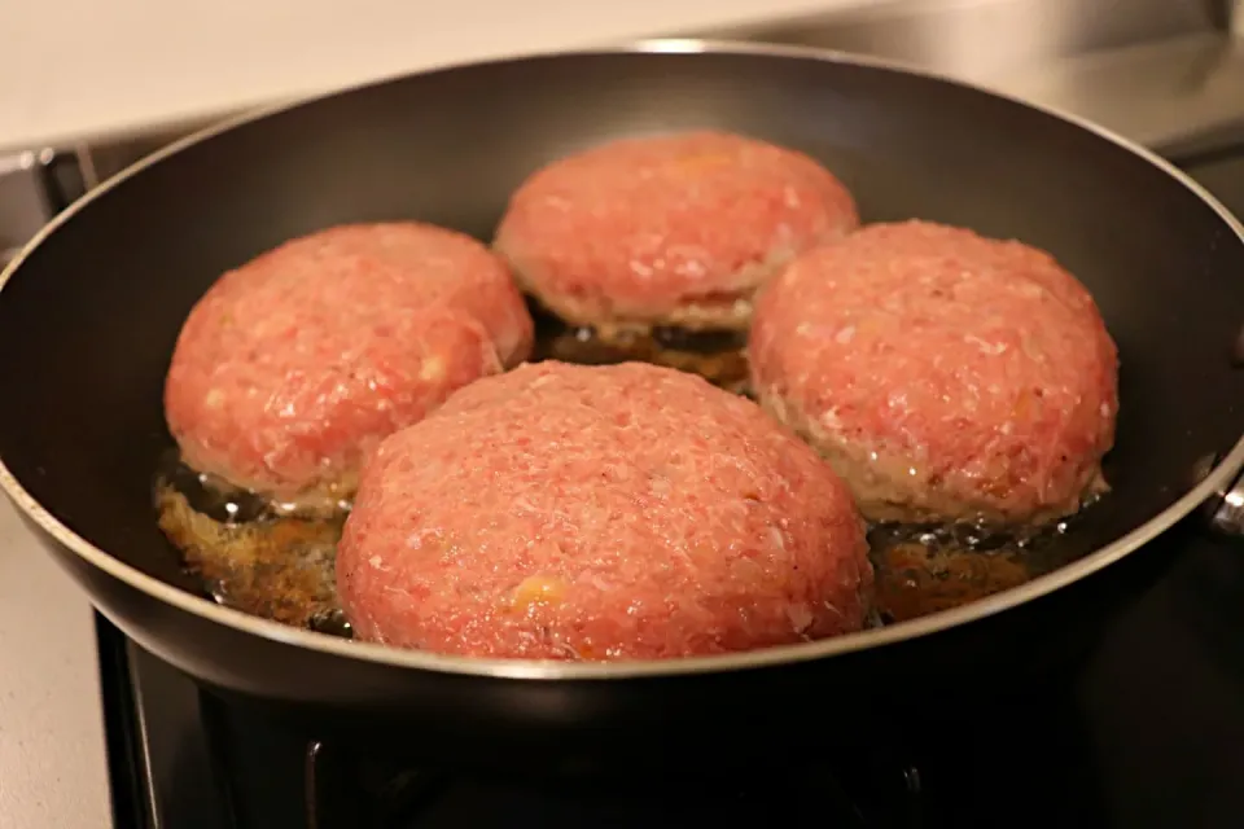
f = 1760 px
Next: overall length of the raw ground meat patty at pixel [601, 525].
A: 21.8 centimetres B: 10.5 centimetres
Answer:
B
What is the depth value of the raw ground meat patty at pixel [601, 525]?
A: 68.1 centimetres B: 9.7 centimetres C: 18.6 centimetres D: 35.5 centimetres
Answer:
D
